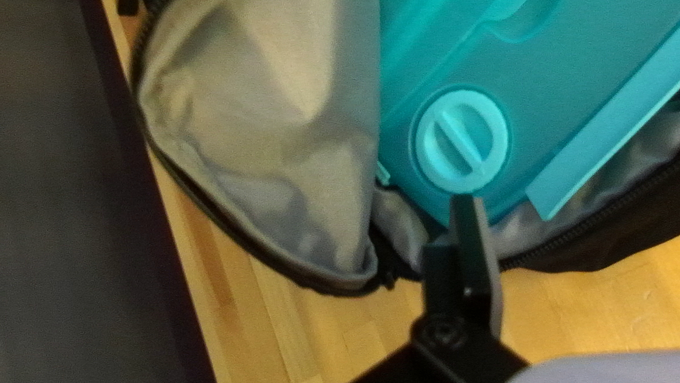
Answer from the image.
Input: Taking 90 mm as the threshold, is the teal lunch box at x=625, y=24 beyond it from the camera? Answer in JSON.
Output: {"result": true}
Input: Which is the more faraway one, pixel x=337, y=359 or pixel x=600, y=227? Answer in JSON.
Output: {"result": "pixel x=337, y=359"}
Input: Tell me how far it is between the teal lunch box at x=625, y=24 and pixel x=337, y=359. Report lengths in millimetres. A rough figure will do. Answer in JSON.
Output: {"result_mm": 281}
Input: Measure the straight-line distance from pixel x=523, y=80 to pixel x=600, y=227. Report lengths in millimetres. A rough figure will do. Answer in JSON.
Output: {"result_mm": 62}
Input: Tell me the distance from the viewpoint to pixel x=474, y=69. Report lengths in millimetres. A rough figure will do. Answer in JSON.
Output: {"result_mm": 239}
